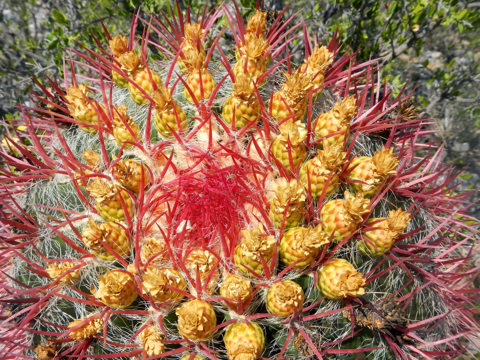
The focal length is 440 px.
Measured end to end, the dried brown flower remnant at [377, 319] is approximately 1.6 in.
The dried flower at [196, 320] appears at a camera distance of 10.7 in.
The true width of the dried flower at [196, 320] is 1.0 in.
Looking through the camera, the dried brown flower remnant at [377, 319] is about 11.5 in away.
